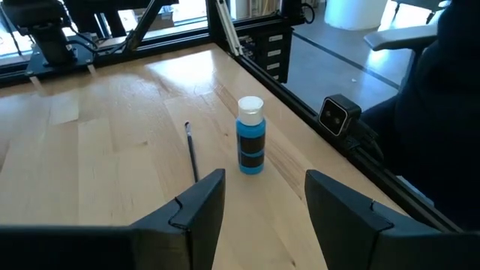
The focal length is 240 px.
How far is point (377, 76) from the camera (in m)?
2.076
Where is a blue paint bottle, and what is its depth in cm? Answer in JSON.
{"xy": [250, 120], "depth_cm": 25.7}
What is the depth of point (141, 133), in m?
0.376
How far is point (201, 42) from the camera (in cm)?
62.6
